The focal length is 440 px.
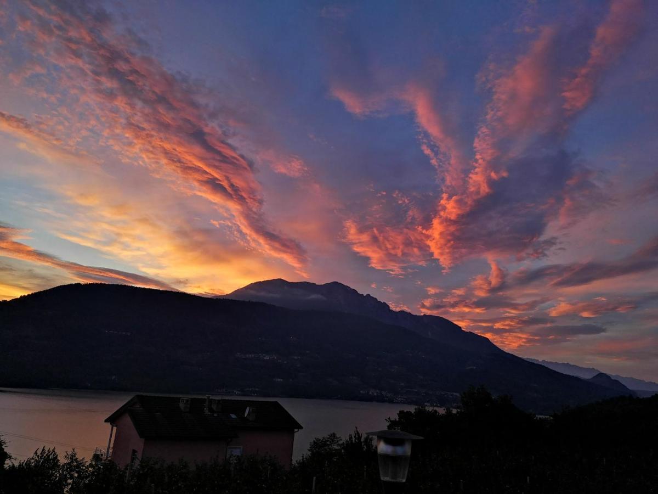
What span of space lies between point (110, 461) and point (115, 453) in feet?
65.0

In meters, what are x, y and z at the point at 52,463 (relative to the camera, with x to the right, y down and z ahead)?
(-10.42, 8.15, 16.47)

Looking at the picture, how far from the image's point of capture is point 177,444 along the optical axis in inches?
1195

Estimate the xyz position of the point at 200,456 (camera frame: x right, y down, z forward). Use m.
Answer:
(-9.13, 14.89, 31.03)

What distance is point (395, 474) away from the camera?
729 cm

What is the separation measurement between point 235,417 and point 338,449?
917 centimetres

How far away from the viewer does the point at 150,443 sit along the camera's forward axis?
96.1ft

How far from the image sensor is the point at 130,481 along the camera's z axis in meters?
15.3

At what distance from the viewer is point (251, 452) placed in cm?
3481

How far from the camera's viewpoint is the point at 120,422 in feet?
111

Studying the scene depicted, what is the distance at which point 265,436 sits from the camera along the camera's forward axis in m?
35.6

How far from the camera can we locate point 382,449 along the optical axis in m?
7.42

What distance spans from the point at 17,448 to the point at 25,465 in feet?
214

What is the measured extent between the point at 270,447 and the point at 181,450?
7.99m

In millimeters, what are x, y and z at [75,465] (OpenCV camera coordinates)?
(-9153, 7904, 15812)

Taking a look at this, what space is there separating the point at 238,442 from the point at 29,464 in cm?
1891

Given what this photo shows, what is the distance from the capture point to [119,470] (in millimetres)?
15664

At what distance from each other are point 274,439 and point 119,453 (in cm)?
1167
